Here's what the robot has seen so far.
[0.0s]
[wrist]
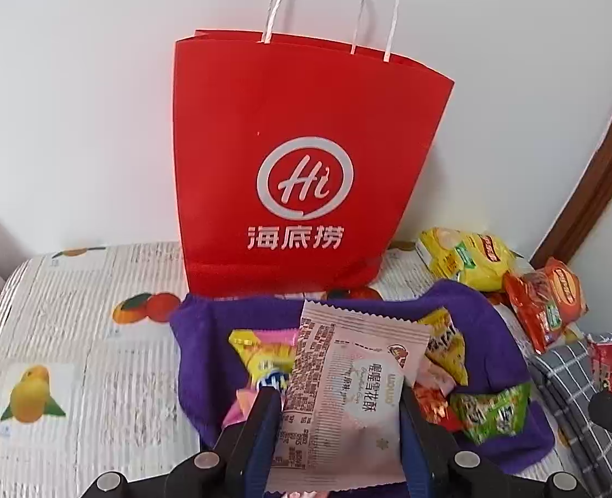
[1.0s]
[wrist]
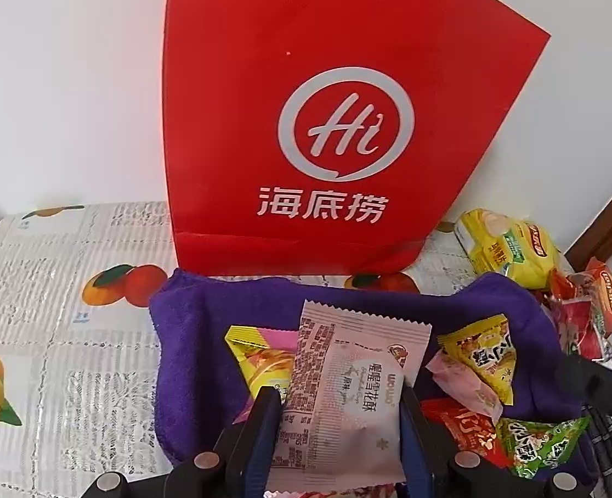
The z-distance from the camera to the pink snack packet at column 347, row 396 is 10 cm.
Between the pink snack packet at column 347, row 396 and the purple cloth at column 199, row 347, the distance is 14 cm.
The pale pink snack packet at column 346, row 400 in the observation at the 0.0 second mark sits 10 cm from the camera.
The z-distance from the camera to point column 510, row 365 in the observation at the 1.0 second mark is 24 cm.
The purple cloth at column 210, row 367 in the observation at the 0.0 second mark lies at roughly 27 cm from the camera.
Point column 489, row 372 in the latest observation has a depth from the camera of 24 cm.
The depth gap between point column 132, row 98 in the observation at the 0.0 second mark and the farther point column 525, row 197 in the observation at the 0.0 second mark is 21 cm.
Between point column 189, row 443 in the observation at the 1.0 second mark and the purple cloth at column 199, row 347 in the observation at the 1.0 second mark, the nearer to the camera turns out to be point column 189, row 443 in the observation at the 1.0 second mark.
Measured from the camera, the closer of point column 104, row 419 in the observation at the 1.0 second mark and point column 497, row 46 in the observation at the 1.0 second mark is point column 497, row 46 in the observation at the 1.0 second mark.
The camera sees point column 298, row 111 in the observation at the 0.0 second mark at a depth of 25 cm.
